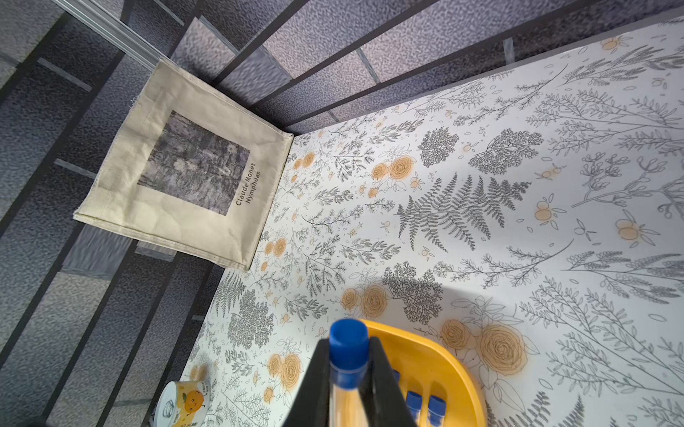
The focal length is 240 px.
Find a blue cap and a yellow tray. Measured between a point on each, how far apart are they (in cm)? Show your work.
Blue cap: at (347, 338), depth: about 8.4 cm
Yellow tray: at (433, 374), depth: about 24.5 cm
Difference across the image: about 14.3 cm
Depth difference = 24.5 - 8.4 = 16.1 cm
Total distance = sqrt(difference across the image^2 + depth difference^2) = sqrt(14.3^2 + 16.1^2) = 21.5 cm
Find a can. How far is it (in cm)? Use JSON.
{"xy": [184, 401], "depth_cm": 43.0}
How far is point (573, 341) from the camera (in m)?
0.196
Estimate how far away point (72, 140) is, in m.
0.483
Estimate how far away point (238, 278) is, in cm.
56.5
